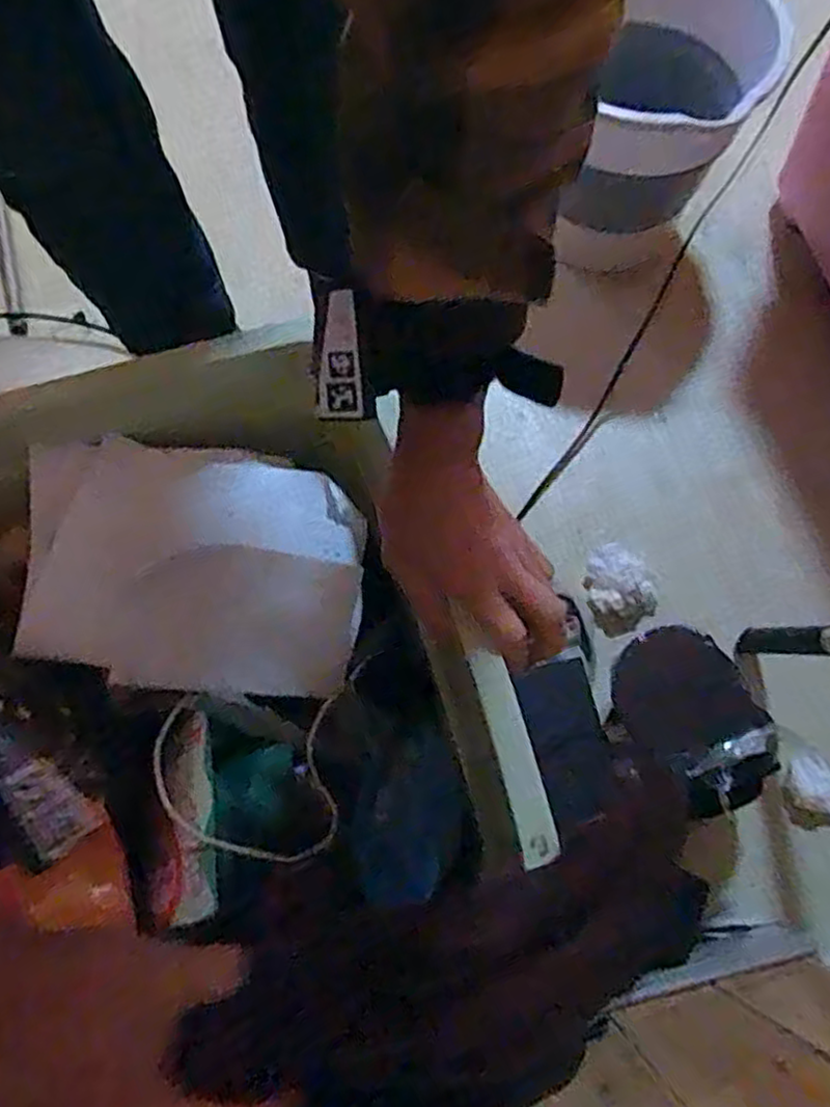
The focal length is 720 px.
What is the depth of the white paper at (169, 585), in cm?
49.6
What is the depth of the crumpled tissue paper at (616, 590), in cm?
74.9
